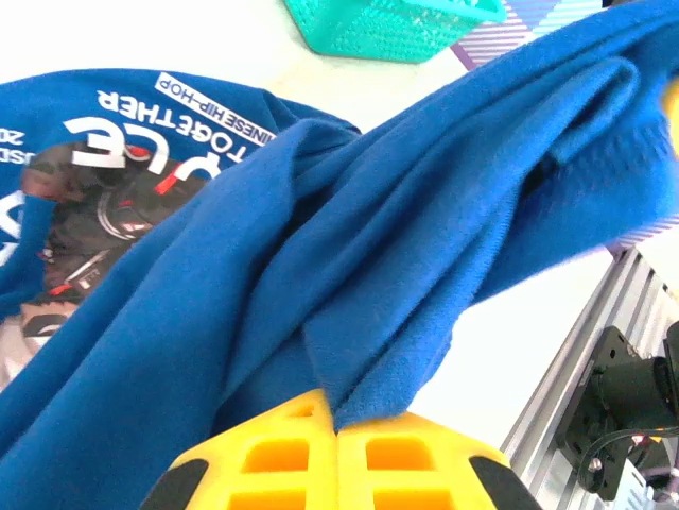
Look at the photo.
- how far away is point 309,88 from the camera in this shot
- 41.7 cm
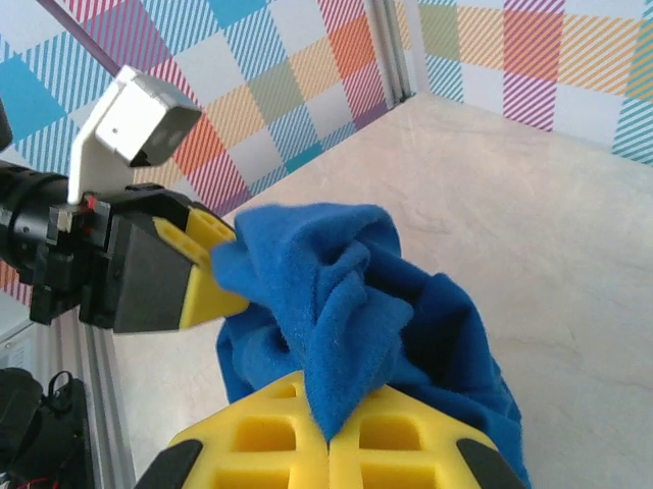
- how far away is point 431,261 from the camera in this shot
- 49.9 cm
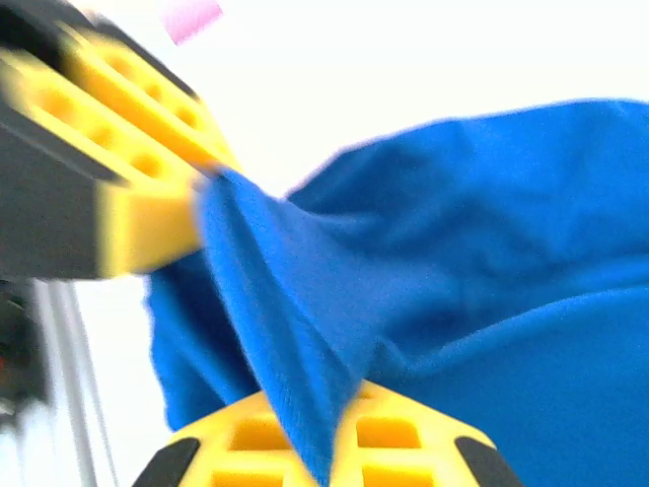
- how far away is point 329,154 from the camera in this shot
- 35.4 cm
